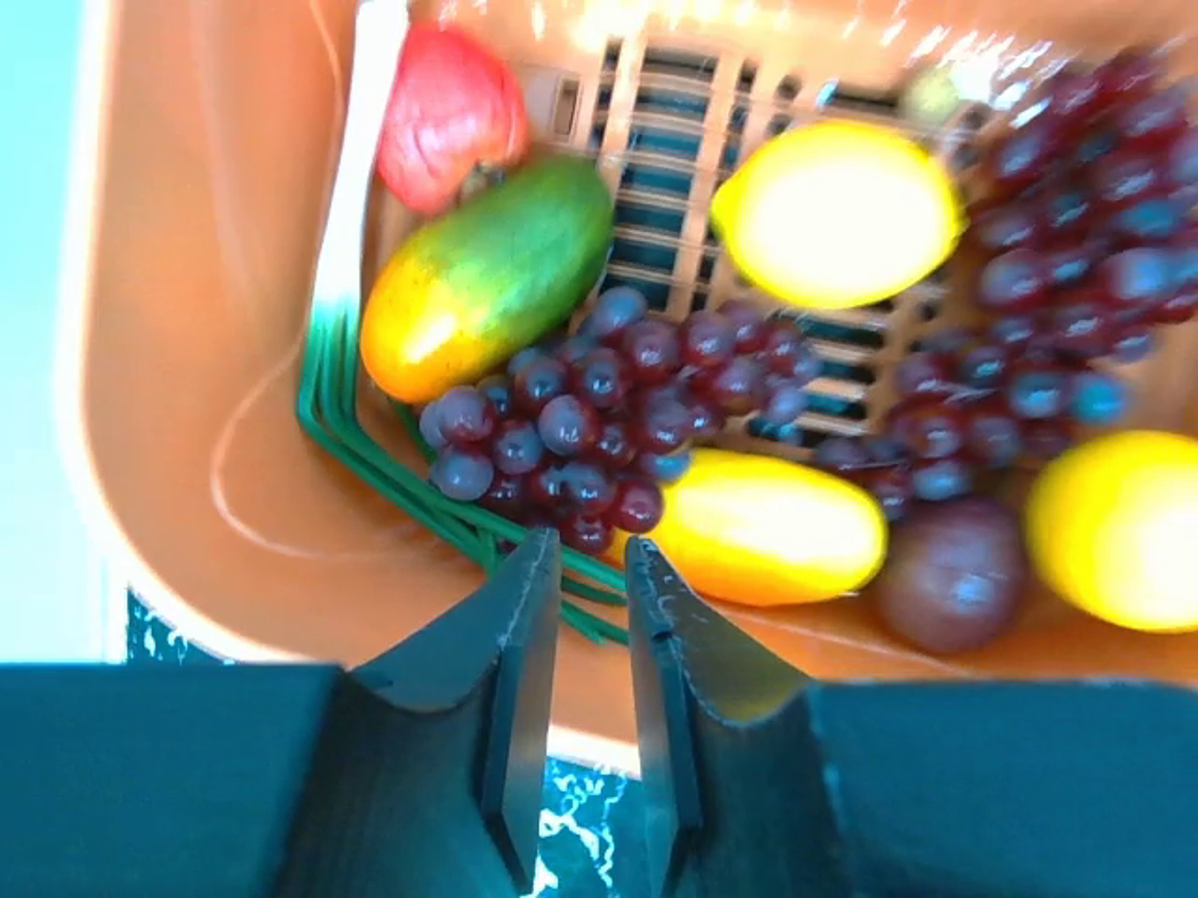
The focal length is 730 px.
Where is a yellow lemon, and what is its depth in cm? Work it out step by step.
Location: (1112, 506)
Edge pixels: (1111, 434), (1111, 622)
Apparent size = 622 - 434 = 188 px
Physical size: about 6.1 cm
Distance from the camera = focal length * physical size / apparent size = 730 * 6.1 / 188 = 23.7 cm
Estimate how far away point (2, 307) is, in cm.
34.8
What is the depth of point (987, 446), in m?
0.262
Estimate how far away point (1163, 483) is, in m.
0.223
